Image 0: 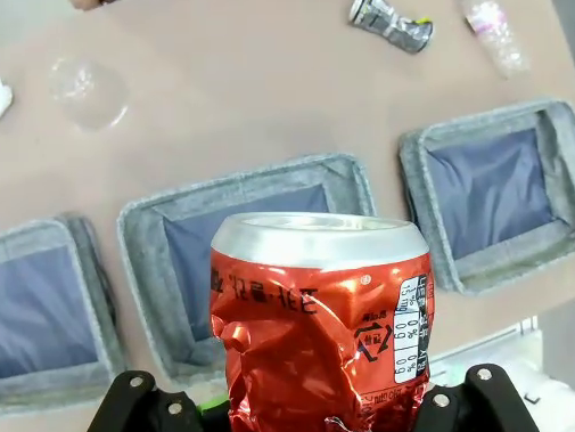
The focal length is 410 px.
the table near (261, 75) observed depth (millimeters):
520
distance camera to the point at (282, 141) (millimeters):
525
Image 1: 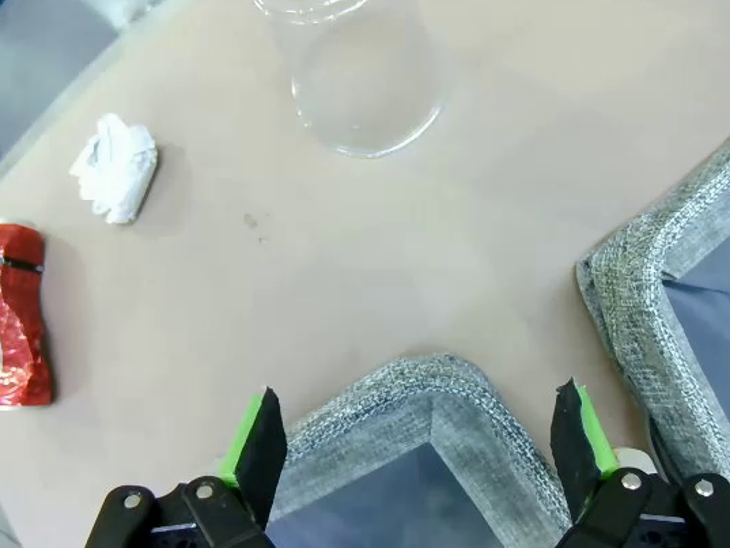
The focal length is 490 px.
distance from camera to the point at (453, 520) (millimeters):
220
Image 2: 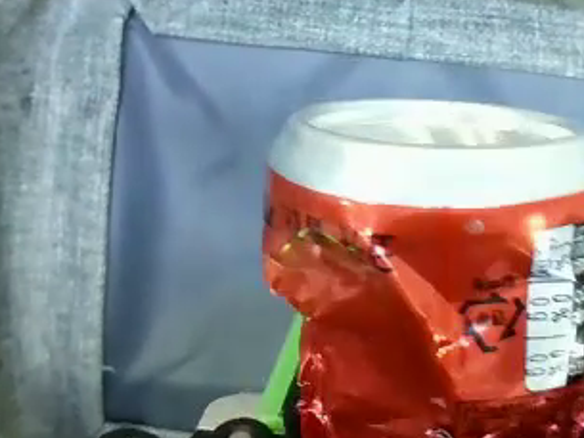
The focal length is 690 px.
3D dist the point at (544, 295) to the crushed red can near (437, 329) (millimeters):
17
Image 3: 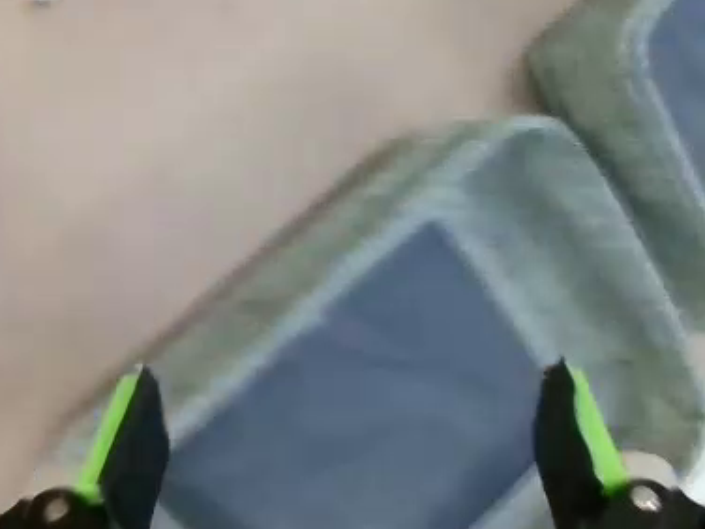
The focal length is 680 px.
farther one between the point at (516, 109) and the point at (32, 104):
point at (516, 109)
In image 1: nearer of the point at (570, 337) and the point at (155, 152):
point at (570, 337)
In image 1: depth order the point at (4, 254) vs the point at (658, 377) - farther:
point at (4, 254)
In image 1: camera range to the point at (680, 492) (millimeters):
80
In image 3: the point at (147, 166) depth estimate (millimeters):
303
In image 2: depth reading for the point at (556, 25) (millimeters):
230
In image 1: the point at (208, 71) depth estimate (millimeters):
283
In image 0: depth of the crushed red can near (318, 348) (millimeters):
92
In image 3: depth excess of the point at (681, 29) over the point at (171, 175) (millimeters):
117
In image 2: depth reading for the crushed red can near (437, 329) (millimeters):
99
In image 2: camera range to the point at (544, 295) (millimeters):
99
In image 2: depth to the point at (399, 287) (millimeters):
100
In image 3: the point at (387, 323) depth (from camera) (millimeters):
345
